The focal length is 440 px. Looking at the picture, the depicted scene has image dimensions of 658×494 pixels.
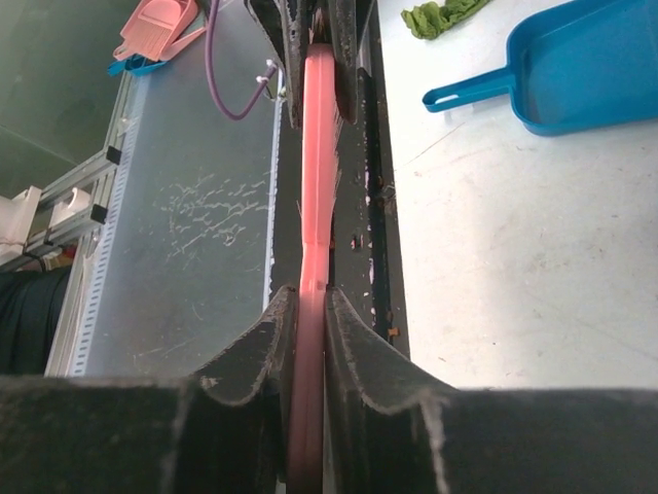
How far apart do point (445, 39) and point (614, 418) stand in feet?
1.59

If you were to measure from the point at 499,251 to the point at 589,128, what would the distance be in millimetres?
112

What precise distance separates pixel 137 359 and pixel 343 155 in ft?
1.17

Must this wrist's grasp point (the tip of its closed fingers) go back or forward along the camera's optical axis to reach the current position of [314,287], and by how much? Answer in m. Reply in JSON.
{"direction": "back", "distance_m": 0.018}

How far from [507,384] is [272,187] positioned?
0.33 metres

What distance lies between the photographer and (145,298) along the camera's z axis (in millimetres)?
584

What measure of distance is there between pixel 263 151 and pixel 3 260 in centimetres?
67.8

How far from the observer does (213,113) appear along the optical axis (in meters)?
0.66

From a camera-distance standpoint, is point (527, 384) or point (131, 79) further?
point (131, 79)

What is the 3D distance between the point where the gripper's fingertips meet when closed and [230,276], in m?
0.37

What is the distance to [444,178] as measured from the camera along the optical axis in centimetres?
39.5

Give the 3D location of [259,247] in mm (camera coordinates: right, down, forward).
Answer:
(-78, 0, 492)

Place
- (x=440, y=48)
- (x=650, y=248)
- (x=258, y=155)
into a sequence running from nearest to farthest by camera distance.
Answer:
(x=650, y=248), (x=440, y=48), (x=258, y=155)

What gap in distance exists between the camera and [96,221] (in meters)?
0.73

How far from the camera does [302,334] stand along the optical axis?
0.12 metres

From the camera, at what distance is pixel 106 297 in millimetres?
643

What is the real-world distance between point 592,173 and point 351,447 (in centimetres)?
33.2

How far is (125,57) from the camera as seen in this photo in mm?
855

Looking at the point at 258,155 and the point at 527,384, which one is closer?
the point at 527,384

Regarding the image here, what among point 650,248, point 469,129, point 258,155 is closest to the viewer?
point 650,248

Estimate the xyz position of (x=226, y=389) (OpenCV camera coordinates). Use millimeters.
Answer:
(-16, 23, 70)

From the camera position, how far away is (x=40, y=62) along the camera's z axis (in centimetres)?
132.2

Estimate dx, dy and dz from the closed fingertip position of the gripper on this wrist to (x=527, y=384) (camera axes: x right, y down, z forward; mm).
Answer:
(140, 75, 151)

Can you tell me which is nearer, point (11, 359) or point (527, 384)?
point (527, 384)

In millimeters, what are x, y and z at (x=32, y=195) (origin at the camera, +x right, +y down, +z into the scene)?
(-629, -110, 911)

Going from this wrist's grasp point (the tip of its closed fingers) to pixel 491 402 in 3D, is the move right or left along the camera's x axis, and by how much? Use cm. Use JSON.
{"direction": "right", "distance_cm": 1.9}

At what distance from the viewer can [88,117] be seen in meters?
1.49
